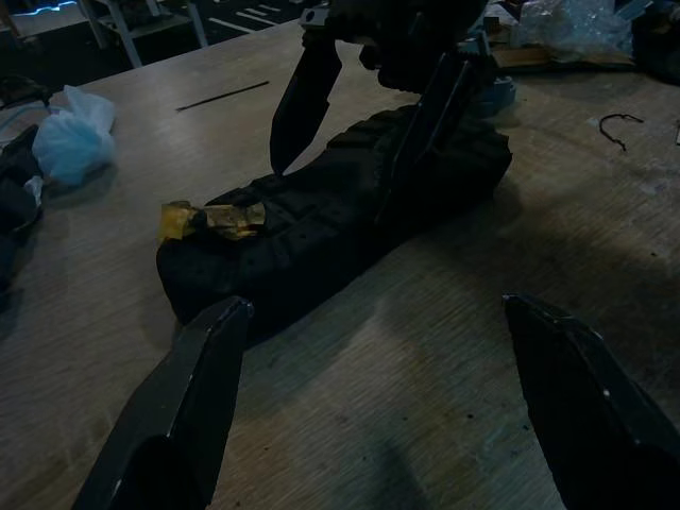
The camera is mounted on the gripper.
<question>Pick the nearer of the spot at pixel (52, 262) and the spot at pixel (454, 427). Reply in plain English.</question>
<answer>The spot at pixel (454, 427) is the nearer one.</answer>
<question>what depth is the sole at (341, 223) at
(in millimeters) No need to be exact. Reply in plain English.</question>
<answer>It's about 199 millimeters away.</answer>
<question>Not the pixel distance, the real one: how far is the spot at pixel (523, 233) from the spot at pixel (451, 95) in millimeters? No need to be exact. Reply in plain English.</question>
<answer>They're about 88 millimeters apart.</answer>
